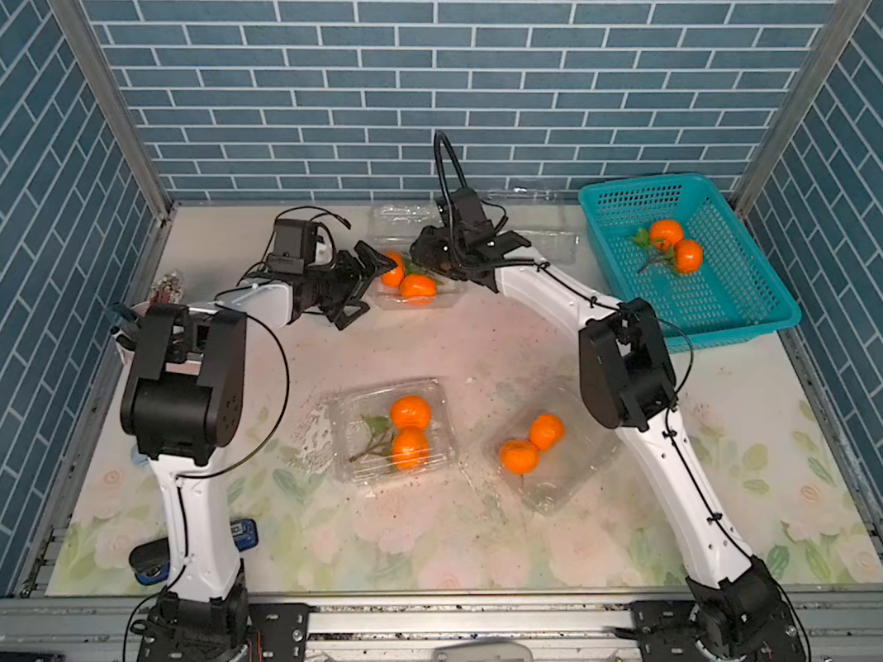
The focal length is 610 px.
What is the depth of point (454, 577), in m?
0.798
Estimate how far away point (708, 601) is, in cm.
67.8
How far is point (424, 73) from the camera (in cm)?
103.8
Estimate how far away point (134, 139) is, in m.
1.116
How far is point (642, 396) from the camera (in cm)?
67.4
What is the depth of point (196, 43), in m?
0.995
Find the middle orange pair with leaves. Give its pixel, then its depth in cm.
(664, 234), 112.9 cm
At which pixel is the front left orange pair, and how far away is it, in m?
(402, 437), 0.866 m
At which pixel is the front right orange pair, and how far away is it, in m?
(520, 456), 0.856 m
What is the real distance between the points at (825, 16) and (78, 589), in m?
1.369
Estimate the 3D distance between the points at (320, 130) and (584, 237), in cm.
53.6
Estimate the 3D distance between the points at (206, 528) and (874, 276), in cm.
97.2
